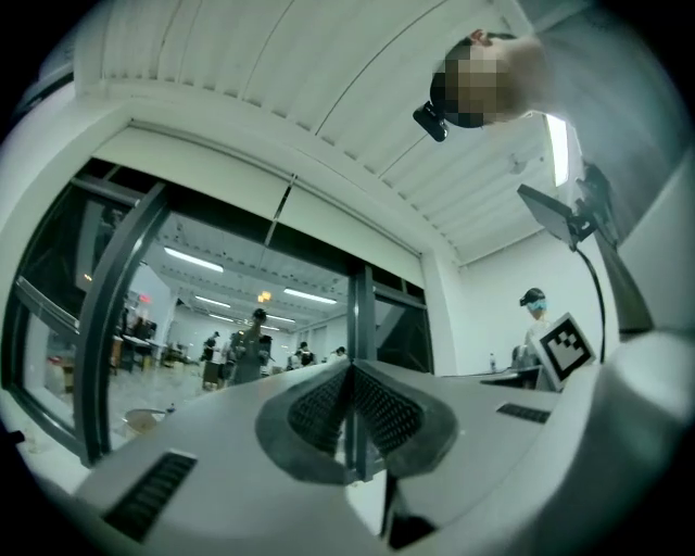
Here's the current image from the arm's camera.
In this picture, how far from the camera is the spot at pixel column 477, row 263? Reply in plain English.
Close to 7.3 feet.
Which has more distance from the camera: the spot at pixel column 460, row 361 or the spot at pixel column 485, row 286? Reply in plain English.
It's the spot at pixel column 485, row 286.
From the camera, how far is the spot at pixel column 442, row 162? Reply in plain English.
4.0 feet or so.
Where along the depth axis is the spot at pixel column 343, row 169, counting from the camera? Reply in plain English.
I'd say 4.1 feet.
